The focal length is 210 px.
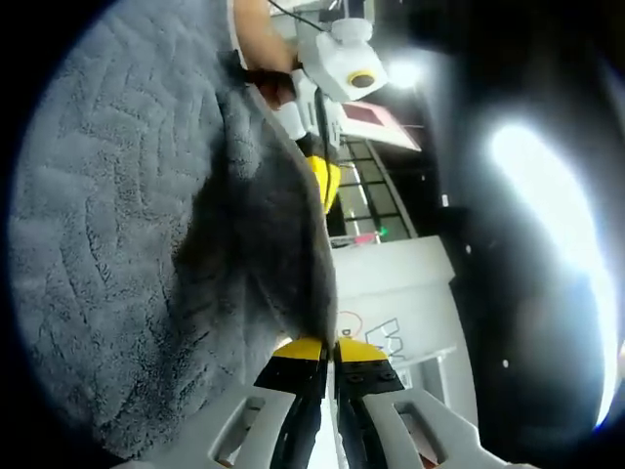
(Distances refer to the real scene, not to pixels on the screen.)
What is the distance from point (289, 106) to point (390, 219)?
403.4 centimetres

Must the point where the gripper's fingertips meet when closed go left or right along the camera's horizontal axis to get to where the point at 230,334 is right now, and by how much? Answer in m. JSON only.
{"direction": "left", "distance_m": 0.073}

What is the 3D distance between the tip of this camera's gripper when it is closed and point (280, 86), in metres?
0.207

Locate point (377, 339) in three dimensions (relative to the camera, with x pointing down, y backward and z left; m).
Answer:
(1.225, -2.379, -0.671)

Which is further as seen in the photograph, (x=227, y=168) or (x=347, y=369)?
(x=227, y=168)

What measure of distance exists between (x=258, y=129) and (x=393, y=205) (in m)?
4.325

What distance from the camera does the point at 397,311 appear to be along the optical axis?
8.336 ft

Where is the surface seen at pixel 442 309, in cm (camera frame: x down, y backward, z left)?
(92.2, -245.7, -165.3)

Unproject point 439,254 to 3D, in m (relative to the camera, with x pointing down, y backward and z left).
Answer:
(0.164, -2.705, -1.690)

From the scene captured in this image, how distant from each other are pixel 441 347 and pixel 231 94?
3029mm

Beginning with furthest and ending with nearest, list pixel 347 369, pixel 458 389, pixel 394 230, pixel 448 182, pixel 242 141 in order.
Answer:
pixel 394 230 > pixel 458 389 > pixel 448 182 > pixel 242 141 > pixel 347 369

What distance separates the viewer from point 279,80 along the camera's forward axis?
0.475 feet

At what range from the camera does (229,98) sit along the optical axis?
9.9cm

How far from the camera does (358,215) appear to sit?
159.98 inches

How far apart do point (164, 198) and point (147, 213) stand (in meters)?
0.013

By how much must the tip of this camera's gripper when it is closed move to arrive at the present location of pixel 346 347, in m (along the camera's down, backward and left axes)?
(-0.003, 0.033, 0.000)

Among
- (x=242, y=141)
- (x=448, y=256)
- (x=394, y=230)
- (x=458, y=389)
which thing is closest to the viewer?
(x=242, y=141)

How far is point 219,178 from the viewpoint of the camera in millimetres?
113

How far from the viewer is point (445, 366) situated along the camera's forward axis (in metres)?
2.022

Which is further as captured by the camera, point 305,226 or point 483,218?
point 483,218

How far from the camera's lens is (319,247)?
0.335ft

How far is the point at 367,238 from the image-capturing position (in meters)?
2.813

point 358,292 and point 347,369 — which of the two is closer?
point 347,369

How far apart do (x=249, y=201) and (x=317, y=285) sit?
6.1cm

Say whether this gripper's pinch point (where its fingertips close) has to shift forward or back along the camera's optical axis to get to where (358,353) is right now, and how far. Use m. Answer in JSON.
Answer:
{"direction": "back", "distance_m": 0.039}

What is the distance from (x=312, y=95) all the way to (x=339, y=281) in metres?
2.578

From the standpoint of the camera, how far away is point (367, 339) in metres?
2.394
